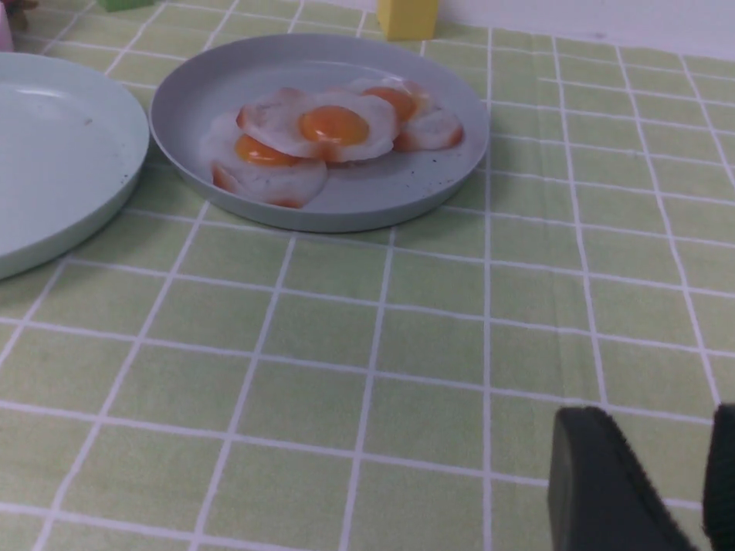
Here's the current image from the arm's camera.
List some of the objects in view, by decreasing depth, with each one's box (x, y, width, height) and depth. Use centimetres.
- fried egg: [346, 77, 118, 75], 40.6 cm
- fried egg: [236, 88, 163, 75], 37.6 cm
- gray plate: [151, 34, 338, 199], 37.3 cm
- fried egg: [199, 111, 128, 97], 36.7 cm

